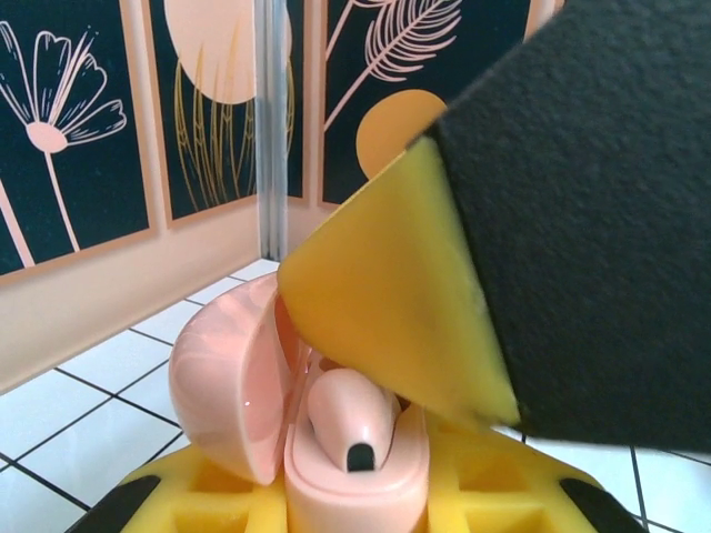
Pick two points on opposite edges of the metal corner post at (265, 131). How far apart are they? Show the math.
Real size ~ 5.8 cm
Edges: (254, 131), (287, 131)
Size in pixels = 287 - 254 = 33 px
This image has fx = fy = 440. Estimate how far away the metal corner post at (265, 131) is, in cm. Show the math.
Depth = focal length * real size / size in pixels = 440 * 5.8 / 33 = 77.3 cm
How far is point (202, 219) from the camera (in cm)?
71.3
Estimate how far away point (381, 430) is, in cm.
6.0
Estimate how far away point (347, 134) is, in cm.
75.7
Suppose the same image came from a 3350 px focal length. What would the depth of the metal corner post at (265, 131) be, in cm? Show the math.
Depth = focal length * real size / size in pixels = 3350 * 5.8 / 33 = 588.8 cm
